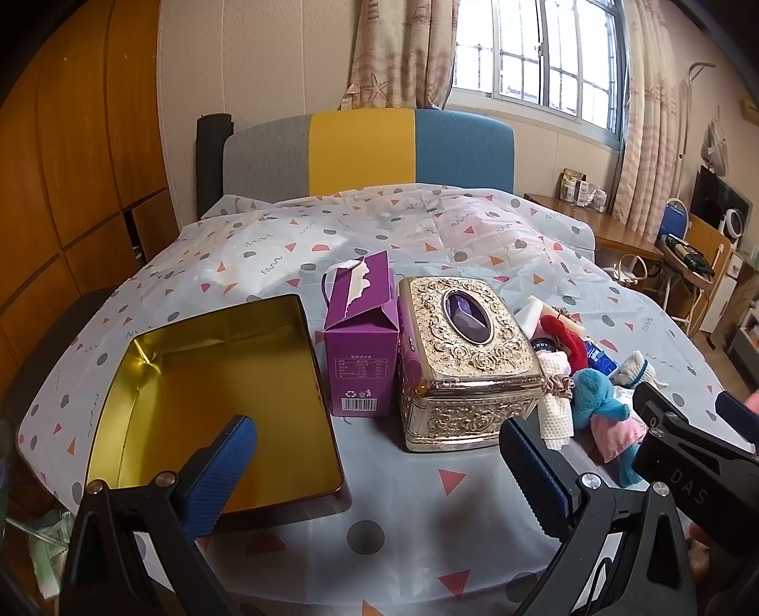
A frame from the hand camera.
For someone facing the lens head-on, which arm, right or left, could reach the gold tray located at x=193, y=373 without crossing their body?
right
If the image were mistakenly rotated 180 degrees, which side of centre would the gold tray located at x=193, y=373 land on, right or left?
right
